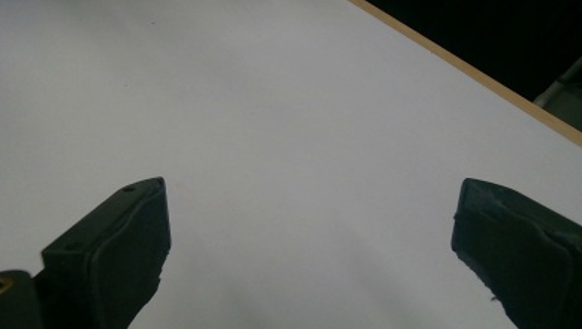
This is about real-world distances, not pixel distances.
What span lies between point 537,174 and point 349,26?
25.6 cm

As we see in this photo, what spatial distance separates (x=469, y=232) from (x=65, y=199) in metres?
0.170

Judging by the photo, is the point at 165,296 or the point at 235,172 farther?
the point at 235,172

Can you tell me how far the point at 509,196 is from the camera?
0.080m

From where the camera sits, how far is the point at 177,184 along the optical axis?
6.92 inches

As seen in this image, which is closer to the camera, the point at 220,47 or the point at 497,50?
the point at 220,47

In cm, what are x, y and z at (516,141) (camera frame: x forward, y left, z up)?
(30.4, -20.8, 2.1)

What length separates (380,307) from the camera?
157mm

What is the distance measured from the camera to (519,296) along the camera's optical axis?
69mm

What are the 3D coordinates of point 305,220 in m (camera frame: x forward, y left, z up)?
(0.181, -0.008, -0.031)

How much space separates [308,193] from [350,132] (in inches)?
3.01

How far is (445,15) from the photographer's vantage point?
137.8cm

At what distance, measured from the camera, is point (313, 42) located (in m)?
0.343

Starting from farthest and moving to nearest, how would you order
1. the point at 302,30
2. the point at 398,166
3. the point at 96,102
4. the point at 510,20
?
the point at 510,20 > the point at 302,30 > the point at 398,166 > the point at 96,102

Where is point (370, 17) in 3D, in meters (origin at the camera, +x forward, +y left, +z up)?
(0.442, -0.106, 0.198)

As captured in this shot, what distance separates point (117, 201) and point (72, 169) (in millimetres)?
114

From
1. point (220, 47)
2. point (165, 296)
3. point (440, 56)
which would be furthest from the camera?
point (440, 56)

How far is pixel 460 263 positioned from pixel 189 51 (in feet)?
0.825

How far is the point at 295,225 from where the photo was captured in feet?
0.582

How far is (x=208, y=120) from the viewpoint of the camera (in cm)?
21.8

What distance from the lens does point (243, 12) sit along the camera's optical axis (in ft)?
1.153

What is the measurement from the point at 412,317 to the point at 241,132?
0.146m
